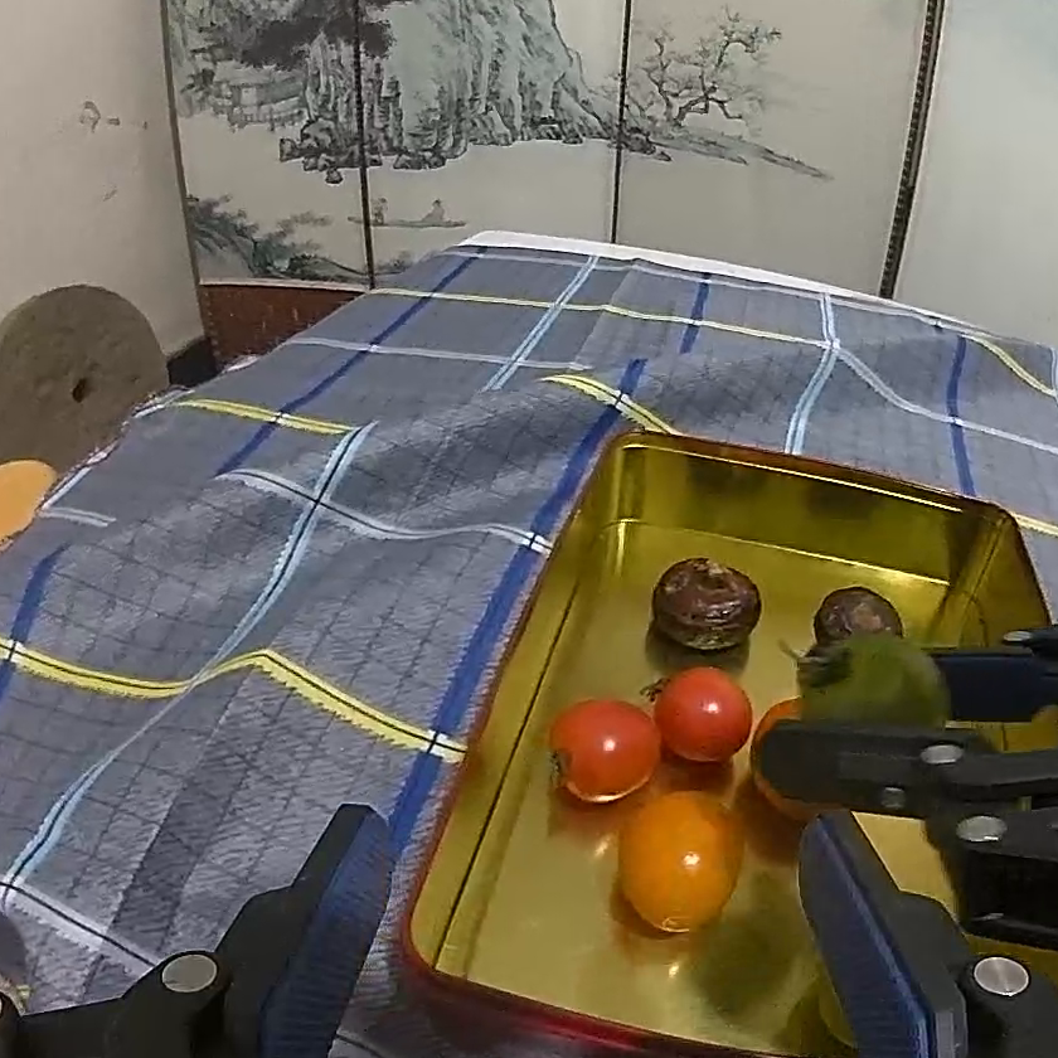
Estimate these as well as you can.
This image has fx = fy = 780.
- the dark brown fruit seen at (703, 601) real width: 0.039 m
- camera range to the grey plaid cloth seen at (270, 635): 0.260 m
